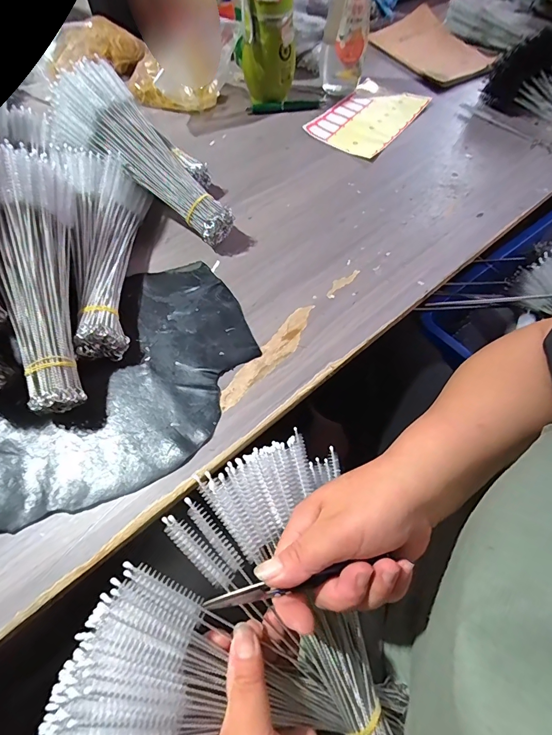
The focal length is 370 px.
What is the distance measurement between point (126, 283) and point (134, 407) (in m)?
0.149

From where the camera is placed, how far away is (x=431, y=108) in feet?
1.900

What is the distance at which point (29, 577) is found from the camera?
28.2 cm

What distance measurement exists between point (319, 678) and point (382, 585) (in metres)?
0.095

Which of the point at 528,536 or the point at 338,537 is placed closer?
the point at 528,536

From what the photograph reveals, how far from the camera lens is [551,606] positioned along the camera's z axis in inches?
6.01

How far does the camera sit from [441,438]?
24.8cm

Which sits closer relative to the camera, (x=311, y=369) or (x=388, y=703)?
(x=388, y=703)

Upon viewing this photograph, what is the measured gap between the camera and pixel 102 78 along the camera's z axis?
407mm

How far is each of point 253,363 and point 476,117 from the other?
1.782ft

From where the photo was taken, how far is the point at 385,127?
55.3 centimetres

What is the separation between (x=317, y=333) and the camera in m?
0.388

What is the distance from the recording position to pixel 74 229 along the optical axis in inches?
14.71

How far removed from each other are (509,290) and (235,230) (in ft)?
1.366

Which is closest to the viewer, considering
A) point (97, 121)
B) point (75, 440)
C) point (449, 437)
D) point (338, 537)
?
point (338, 537)

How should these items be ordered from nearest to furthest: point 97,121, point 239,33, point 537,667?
point 537,667, point 97,121, point 239,33

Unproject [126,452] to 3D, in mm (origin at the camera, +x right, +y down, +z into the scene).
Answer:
(-133, 75, 326)

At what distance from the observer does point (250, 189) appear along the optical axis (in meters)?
0.492

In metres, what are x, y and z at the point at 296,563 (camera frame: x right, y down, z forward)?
(0.012, 0.116, 0.217)

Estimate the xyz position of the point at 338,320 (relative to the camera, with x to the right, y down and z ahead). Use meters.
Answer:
(0.068, -0.051, 0.396)

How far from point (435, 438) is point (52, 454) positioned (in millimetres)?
316

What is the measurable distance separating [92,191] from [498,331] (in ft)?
2.214

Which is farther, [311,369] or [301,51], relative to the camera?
[301,51]
